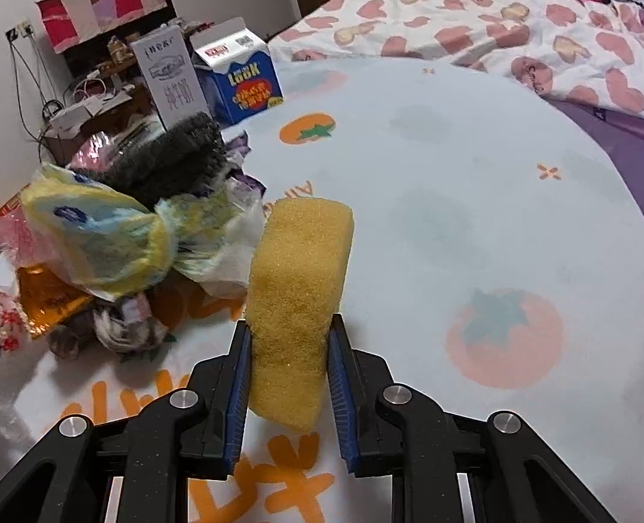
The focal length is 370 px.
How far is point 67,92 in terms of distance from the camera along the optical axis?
5.125ft

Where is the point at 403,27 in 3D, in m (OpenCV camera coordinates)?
(0.227, -0.598, 0.804)

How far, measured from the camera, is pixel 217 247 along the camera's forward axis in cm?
19.0

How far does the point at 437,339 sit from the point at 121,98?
1904 mm

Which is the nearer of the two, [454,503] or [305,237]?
[454,503]

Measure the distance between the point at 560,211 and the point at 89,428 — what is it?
0.240m

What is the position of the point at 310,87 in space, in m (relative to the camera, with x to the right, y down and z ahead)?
(-0.011, -0.205, 0.405)

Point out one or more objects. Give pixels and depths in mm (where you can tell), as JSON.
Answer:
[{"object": "round table", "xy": [498, 215], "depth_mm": 200}, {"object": "bed", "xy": [586, 42]}, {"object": "yellow sponge", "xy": [297, 310], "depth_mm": 112}]

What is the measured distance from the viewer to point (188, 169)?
177 mm

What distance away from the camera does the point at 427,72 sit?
1.203 feet

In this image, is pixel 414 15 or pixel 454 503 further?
pixel 414 15

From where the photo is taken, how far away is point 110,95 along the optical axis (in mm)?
1485

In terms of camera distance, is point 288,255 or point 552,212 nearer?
point 288,255

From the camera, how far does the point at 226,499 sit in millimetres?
115

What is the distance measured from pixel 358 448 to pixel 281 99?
40.6 cm

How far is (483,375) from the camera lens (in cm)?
13.6

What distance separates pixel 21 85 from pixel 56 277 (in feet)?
6.803

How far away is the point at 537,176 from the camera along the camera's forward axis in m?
0.214
